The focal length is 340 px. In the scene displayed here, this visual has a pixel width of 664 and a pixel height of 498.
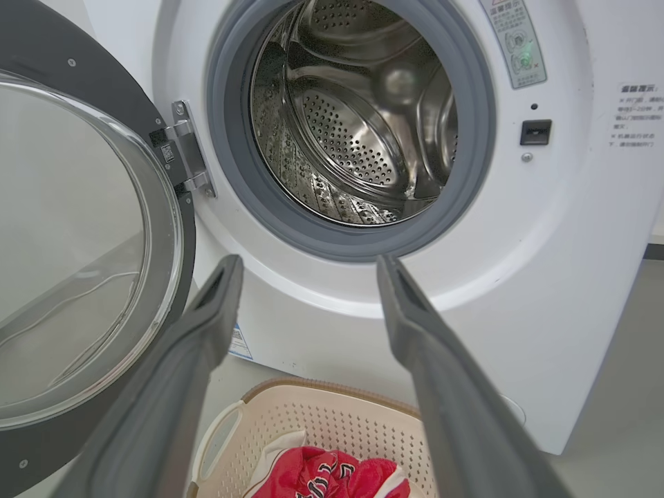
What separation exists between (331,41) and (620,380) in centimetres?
83.0

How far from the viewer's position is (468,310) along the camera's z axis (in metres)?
0.423

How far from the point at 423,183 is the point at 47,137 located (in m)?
0.663

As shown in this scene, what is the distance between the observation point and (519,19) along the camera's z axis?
275mm

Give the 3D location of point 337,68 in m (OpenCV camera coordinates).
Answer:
(0.009, -0.378, 0.714)

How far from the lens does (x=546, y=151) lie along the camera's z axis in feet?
1.043

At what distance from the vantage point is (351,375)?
0.591 metres

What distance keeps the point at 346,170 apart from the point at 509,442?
0.793 metres

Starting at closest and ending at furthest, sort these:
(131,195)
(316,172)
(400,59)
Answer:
(131,195) → (400,59) → (316,172)

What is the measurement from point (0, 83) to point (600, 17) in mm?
520

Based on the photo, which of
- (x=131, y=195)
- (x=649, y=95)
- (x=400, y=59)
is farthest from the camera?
(x=400, y=59)

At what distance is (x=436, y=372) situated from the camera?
0.078m

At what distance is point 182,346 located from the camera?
0.244ft

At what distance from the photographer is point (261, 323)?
0.615 m

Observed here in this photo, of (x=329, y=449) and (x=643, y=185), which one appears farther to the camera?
(x=329, y=449)

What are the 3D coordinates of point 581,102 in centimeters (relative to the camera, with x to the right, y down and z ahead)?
(19.9, -11.8, 28.3)

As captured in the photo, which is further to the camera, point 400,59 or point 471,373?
point 400,59

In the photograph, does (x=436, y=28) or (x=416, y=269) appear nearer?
(x=436, y=28)

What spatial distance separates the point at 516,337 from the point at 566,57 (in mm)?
294

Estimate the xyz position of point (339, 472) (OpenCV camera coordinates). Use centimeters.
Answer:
(1.1, 32.3, 49.3)

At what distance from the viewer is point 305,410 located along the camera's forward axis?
0.541 metres

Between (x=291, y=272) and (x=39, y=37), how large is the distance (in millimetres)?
411

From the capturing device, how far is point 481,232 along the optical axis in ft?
1.258
